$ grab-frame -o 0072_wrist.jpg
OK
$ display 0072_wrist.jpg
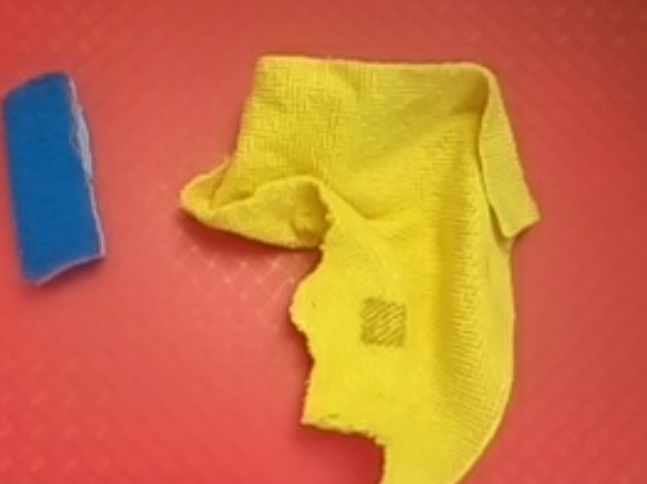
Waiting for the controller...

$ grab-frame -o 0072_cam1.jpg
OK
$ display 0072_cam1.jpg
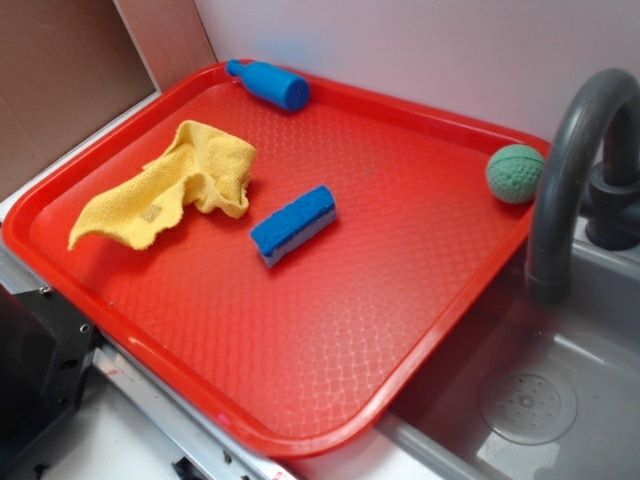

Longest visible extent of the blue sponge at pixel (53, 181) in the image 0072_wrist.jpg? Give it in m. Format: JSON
{"answer_m": 0.07}
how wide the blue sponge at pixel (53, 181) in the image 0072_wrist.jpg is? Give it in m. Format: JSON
{"answer_m": 0.03}
